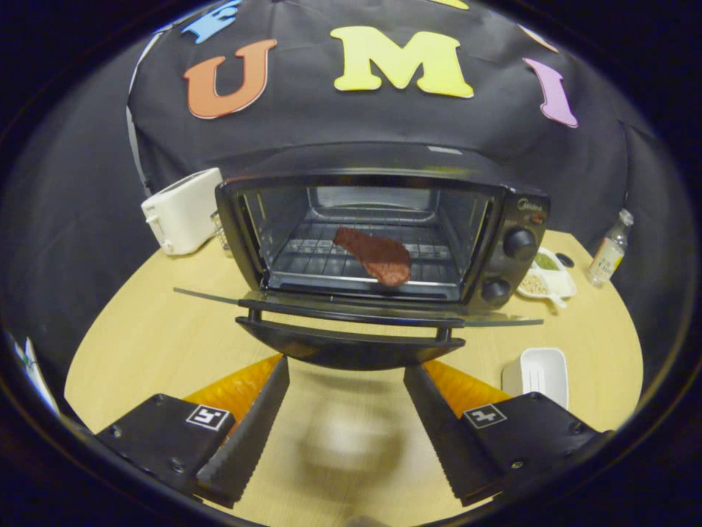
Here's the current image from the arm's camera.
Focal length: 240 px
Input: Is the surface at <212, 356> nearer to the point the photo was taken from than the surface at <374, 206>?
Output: yes
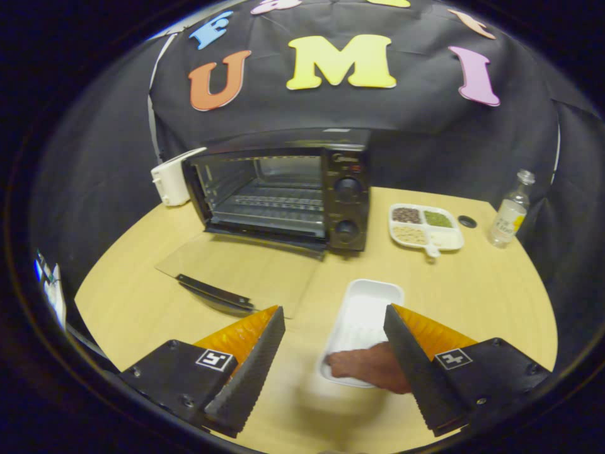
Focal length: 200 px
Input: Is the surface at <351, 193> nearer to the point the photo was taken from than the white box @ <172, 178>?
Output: yes
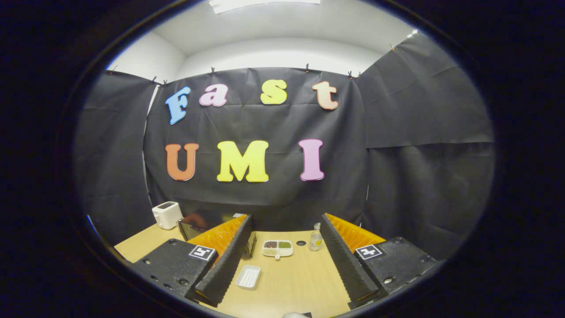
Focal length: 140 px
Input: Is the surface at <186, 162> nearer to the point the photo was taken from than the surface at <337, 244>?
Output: no
